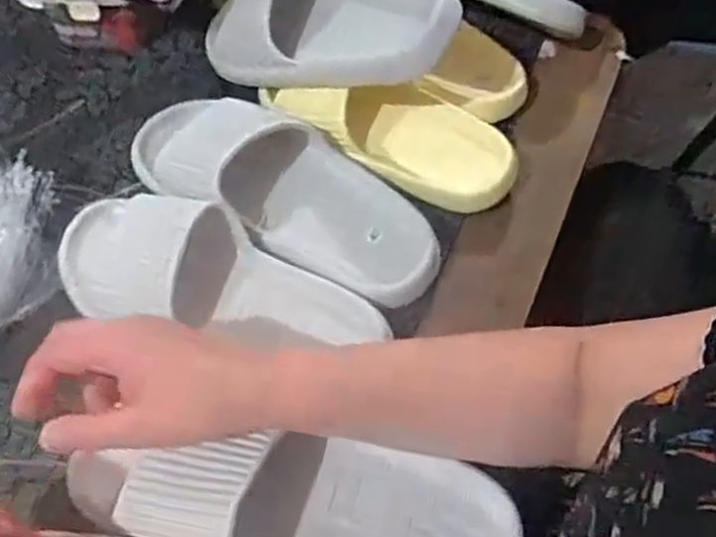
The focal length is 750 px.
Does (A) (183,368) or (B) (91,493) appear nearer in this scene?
(A) (183,368)

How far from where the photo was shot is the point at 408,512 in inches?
17.89

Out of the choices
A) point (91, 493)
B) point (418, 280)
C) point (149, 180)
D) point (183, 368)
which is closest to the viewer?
point (183, 368)

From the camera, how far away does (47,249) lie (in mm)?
581

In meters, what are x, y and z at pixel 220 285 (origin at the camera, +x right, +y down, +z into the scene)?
(-0.099, 0.012, 0.538)

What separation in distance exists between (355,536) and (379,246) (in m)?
0.209

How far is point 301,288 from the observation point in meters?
0.536

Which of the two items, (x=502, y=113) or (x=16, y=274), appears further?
(x=502, y=113)

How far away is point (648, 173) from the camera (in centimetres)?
78.0

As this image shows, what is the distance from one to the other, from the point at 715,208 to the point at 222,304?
1.742 ft

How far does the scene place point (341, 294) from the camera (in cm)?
53.0

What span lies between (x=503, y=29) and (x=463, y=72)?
0.095 metres

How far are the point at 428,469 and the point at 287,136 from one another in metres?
0.268

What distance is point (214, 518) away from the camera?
418mm

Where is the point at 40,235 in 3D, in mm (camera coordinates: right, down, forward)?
(-248, -25, 584)

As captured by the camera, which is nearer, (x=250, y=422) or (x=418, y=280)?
(x=250, y=422)

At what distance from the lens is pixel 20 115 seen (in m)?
0.679

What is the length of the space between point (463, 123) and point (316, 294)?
193 mm

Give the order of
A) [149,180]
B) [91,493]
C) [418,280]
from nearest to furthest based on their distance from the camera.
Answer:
[91,493], [418,280], [149,180]

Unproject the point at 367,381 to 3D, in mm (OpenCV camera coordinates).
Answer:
(6, 66, 437)

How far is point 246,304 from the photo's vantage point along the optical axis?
0.534 metres

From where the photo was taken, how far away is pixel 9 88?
695 mm

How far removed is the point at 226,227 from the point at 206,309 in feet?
0.197
